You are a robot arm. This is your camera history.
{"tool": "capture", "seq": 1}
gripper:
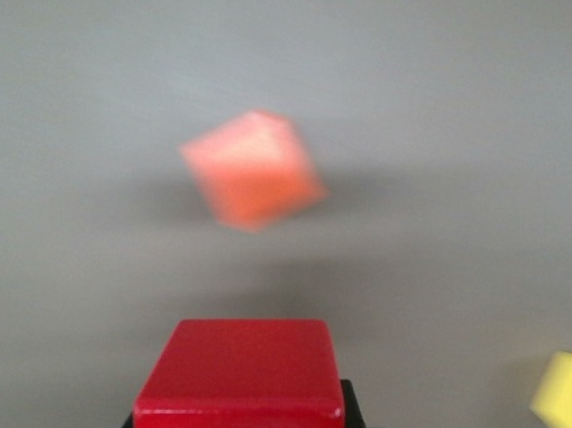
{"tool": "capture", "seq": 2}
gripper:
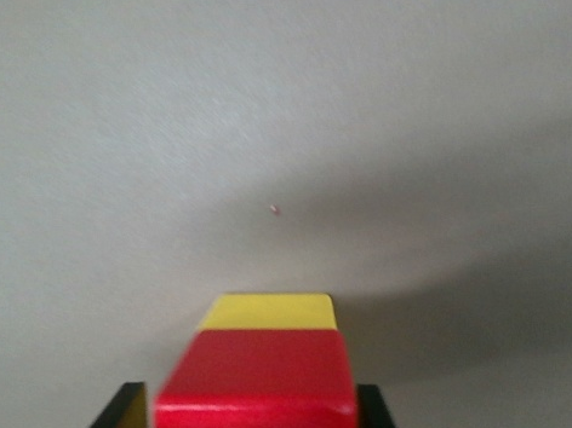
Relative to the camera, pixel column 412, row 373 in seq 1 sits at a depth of 33.8 cm.
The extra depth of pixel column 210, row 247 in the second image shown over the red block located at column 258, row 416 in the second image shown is 8.9 cm.
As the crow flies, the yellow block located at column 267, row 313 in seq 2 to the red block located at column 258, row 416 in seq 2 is 6.6 cm.
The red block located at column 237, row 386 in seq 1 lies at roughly 12.2 cm from the camera.
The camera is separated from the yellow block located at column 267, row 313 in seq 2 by 18.4 cm.
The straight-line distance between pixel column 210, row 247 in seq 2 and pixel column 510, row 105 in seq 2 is 14.0 cm.
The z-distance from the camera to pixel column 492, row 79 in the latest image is 19.4 cm.
